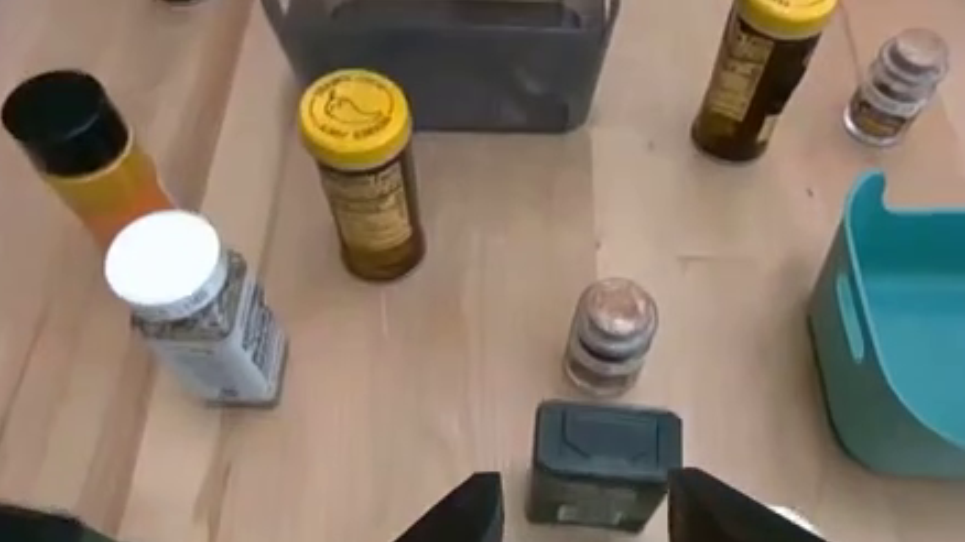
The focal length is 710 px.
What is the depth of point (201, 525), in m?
0.338
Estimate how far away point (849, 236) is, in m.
0.323
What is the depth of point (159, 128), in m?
0.446
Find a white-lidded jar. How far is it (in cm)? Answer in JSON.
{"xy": [188, 285], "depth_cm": 27.5}
